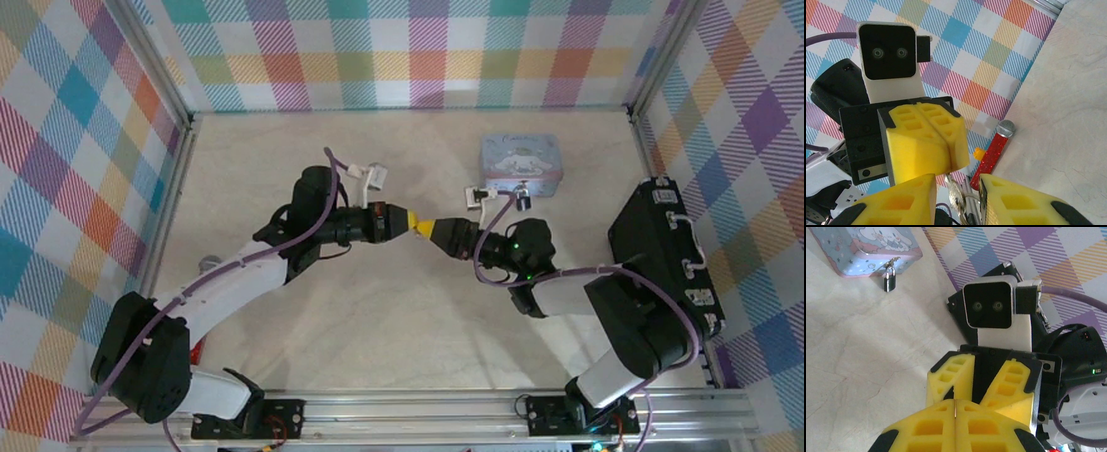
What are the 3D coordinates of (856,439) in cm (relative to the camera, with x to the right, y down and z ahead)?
(-13.0, 13.3, 24.4)

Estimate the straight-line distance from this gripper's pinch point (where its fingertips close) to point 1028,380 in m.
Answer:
0.051

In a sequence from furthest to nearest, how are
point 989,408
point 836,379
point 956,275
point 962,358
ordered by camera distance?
point 956,275, point 836,379, point 962,358, point 989,408

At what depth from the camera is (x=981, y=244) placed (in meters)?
0.632

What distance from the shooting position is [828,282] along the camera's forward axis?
0.973ft

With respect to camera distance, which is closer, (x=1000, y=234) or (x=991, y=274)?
(x=991, y=274)

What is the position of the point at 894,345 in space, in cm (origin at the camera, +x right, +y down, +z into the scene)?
(-11.3, 1.1, 35.2)

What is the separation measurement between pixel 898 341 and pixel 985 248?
1.544 ft

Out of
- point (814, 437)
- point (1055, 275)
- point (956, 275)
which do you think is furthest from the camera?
point (956, 275)

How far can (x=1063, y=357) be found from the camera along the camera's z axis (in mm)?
203

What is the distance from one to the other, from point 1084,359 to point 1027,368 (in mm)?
110

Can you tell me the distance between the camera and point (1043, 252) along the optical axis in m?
0.567

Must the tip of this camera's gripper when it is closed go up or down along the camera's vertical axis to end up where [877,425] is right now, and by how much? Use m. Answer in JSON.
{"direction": "down", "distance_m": 0.092}

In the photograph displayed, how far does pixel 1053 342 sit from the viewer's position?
21.7 centimetres

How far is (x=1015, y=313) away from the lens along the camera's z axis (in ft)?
0.511

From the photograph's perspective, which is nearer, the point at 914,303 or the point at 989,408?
the point at 989,408

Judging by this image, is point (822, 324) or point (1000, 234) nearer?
point (822, 324)

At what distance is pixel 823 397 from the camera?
23.2 cm

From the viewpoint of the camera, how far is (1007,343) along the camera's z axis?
0.551 ft

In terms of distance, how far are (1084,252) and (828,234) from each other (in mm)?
629

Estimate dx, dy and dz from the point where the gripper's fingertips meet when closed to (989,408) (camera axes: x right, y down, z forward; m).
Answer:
(0.018, 0.000, 0.003)

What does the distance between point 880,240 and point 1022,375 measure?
33.2 centimetres

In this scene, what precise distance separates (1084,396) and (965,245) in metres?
0.599

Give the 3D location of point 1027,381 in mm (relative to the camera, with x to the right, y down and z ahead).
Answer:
(45, 26, 113)

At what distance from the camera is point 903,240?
0.377m

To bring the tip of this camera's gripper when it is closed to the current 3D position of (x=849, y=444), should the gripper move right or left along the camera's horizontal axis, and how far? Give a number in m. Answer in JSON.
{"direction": "left", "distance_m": 0.135}

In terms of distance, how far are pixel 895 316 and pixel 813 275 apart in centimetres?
14.8
